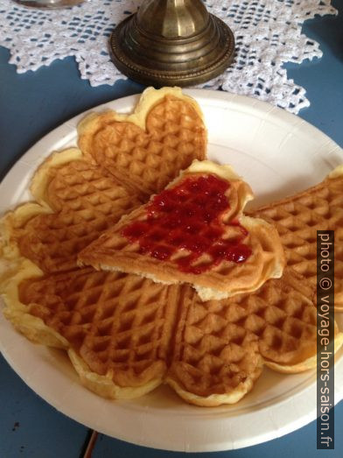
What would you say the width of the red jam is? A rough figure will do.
It measures about 5 cm.
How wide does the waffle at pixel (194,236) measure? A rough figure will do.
Maybe 7 cm.
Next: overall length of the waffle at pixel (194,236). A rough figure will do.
About 10 cm.
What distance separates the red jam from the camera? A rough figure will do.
Roughly 37 cm from the viewpoint.
